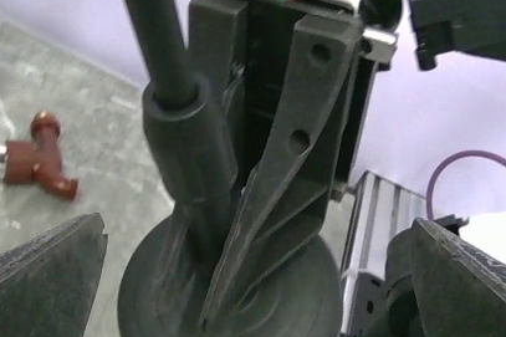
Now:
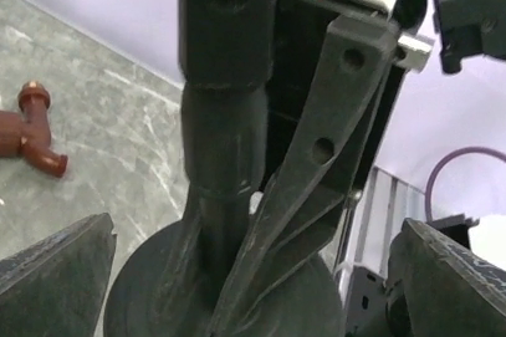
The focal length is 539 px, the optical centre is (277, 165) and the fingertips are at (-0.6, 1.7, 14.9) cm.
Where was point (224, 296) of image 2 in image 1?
[214, 284]
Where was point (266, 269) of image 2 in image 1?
[255, 257]
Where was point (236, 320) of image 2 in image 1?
[229, 306]
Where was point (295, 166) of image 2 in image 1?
[274, 158]
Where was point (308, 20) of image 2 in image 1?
[279, 22]
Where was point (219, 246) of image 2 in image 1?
[206, 239]
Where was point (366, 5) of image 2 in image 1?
[332, 4]
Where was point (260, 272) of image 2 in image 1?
[248, 261]
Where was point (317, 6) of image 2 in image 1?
[285, 8]
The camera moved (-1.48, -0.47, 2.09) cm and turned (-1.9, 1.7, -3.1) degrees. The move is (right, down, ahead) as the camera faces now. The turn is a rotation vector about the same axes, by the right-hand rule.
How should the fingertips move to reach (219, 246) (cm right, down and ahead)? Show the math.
Match in image 1: (206, 239)
Lens distortion: small
With the camera's turn undone = (206, 239) rotated by (1.9, -1.7, 3.1) degrees = (187, 217)
Disparity in x = 187 - 219 = -32 px
Pixels from centre = 187 - 277 = -90 px
Depth = (focal length * move right - pixels from centre * move ahead) / disparity = (539 * (-1.48) - (-90) * 2.09) / (-32) = (-797.72 - (-188.1)) / (-32) = -609.62 / (-32) = 19.1 cm
Right of the camera = (x - centre x) * depth / focal length = (219 - 277) * 19.1 / 539 = -2.1 cm
Down from the camera = (y - centre y) * depth / focal length = (246 - 165) * 19.1 / 539 = 2.9 cm
Offset = (right, down, depth) - fingertips = (-2.1, 2.9, 19.1) - (-0.6, 1.7, 14.9) = (-1.5, 1.2, 4.2) cm
If I closed now, would that point be between the fingertips? no
